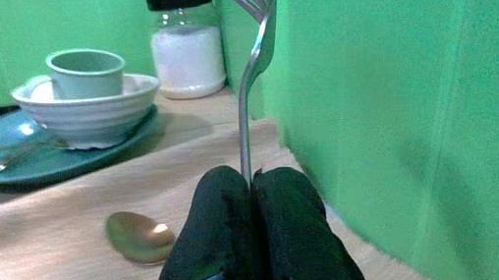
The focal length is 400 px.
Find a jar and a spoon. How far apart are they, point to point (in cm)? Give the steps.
Jar: at (186, 42), depth ≈ 53.7 cm
Spoon: at (144, 242), depth ≈ 27.8 cm
Gap across the image ≈ 21.3 cm
Depth gap = 53.7 - 27.8 = 25.9 cm
Straight-line distance = √(gap across the image² + depth gap²) = √(21.3² + 25.9²) = 33.5 cm
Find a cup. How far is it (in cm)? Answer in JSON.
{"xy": [83, 73], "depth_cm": 39.8}
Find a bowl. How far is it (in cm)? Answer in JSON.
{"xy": [98, 122], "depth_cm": 39.7}
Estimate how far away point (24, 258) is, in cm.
27.6
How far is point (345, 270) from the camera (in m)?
0.064
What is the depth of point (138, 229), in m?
0.289
